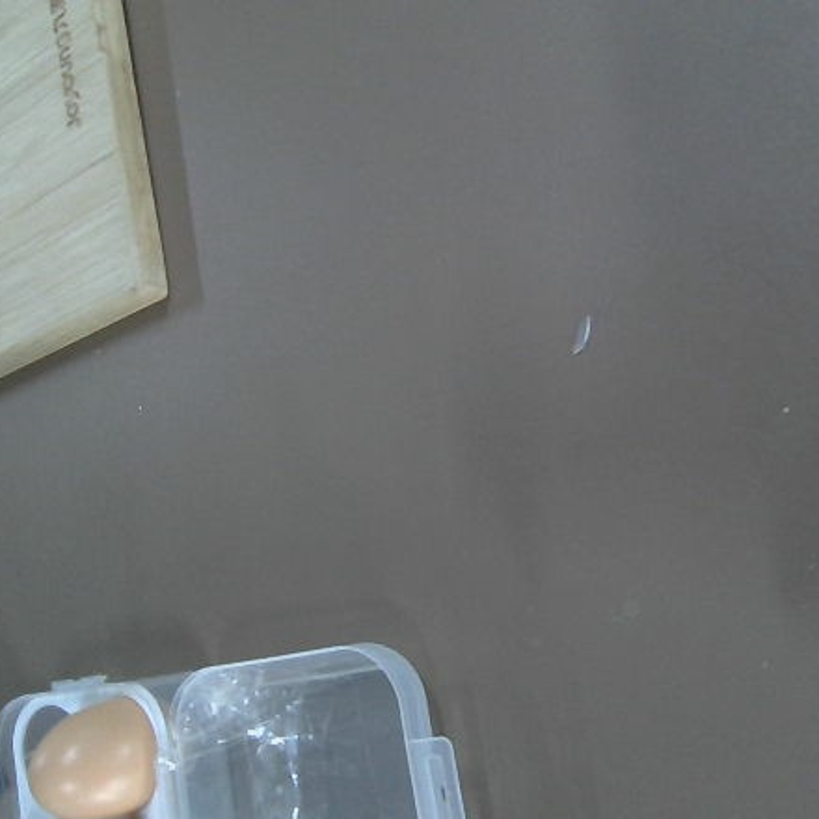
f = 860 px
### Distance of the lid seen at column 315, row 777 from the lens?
325 mm

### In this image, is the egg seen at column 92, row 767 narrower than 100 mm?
yes

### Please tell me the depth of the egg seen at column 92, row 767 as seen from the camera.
311 mm

